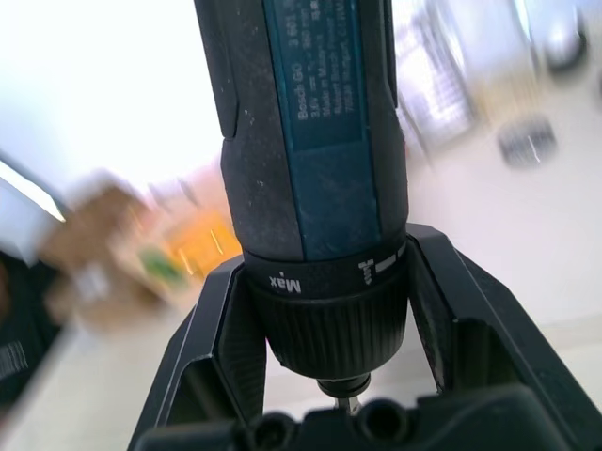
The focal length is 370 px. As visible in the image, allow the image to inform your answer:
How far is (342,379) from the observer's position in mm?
83

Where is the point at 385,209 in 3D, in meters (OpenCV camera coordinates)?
(0.015, -0.002, 0.068)

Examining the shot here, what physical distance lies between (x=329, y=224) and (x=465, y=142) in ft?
1.43

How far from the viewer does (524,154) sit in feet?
1.25

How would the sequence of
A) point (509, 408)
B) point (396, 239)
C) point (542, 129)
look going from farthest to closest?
1. point (542, 129)
2. point (396, 239)
3. point (509, 408)

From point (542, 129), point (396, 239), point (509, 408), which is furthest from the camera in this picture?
point (542, 129)

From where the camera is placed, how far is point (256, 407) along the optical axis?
0.239 feet

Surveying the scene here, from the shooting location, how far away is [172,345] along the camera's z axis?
0.07m

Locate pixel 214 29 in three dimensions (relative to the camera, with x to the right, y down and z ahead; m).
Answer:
(-0.014, -0.032, 0.061)

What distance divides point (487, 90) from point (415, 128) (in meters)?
0.09

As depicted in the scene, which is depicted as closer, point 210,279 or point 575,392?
point 575,392

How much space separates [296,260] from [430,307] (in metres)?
0.03

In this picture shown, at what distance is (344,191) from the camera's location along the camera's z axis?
65 mm

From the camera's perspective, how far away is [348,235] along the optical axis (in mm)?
67

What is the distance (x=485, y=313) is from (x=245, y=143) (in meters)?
0.05

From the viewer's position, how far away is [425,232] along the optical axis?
0.08 m

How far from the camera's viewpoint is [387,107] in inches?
2.52

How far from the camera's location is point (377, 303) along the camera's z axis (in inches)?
2.93

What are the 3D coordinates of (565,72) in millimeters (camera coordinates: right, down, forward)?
(314, -177, 432)

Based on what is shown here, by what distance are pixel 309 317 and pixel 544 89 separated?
1.575 ft

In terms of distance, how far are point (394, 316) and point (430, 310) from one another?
0.01m

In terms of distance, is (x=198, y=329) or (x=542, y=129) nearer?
(x=198, y=329)

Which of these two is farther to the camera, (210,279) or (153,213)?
(153,213)
